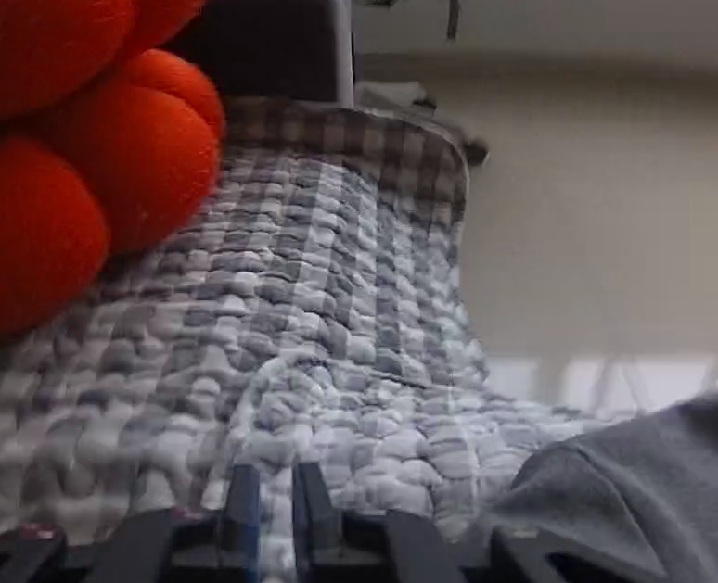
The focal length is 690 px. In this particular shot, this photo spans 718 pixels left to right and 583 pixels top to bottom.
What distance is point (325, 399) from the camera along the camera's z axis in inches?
12.17

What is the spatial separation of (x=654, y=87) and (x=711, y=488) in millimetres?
2112

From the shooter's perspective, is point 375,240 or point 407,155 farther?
point 407,155

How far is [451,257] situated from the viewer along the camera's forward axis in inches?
21.83

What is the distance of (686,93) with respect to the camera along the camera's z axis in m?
1.99

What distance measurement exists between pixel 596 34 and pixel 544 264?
1.23m

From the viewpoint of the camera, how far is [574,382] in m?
0.92

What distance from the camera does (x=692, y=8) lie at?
6.341 feet

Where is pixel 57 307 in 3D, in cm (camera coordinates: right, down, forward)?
(-16.0, 0.8, 34.6)

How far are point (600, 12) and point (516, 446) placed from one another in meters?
2.10

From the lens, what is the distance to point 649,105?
189.6 centimetres

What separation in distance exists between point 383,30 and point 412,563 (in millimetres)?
2147

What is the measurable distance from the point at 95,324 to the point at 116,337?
0.059 feet

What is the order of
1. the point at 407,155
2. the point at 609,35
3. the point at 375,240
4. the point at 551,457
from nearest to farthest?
the point at 551,457 → the point at 375,240 → the point at 407,155 → the point at 609,35

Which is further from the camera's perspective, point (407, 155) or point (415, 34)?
point (415, 34)

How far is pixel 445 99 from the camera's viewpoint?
6.274 ft

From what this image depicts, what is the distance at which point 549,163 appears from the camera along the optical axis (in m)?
1.53

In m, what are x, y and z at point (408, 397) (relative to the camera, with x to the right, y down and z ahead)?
(0.024, 0.051, 0.333)

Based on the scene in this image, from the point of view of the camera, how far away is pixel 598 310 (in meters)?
1.06

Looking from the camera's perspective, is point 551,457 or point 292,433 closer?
point 551,457

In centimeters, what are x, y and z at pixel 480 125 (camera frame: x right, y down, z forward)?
(31.6, -42.3, 173.4)

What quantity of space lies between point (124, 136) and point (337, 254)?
0.503 ft

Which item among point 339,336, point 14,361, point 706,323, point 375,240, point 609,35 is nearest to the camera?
point 14,361
